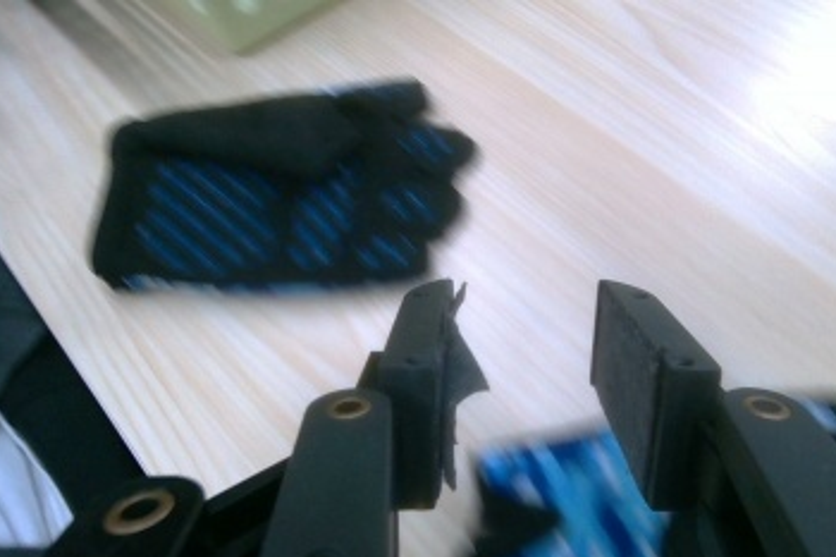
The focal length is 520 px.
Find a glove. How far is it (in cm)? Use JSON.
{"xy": [285, 190], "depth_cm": 17.7}
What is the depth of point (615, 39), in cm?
22.5
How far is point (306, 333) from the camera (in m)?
0.163
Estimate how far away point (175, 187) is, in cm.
17.5
